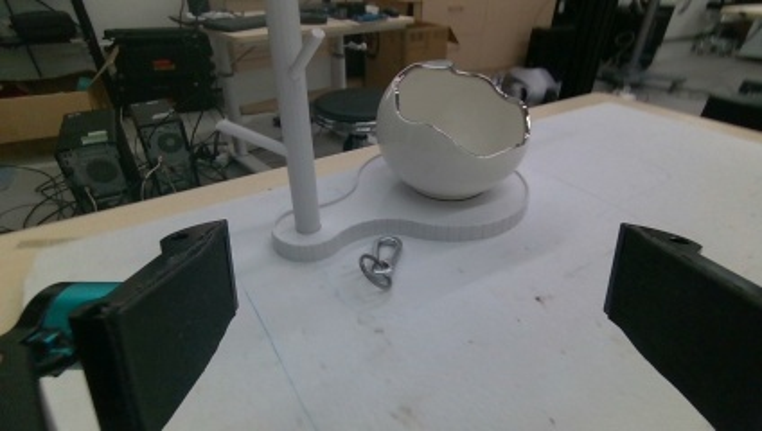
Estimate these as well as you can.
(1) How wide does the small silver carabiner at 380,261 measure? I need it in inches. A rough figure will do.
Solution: 1 inch
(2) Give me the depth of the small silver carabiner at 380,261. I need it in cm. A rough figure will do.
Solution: 30 centimeters
